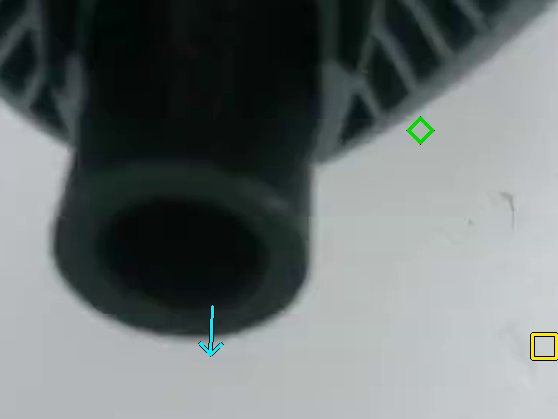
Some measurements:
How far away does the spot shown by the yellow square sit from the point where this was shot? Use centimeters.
approx. 24.4 cm
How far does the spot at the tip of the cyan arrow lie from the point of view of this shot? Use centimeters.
approx. 26.0 cm
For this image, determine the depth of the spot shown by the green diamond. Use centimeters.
approx. 23.2 cm
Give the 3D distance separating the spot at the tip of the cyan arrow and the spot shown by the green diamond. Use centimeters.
approx. 11.3 cm
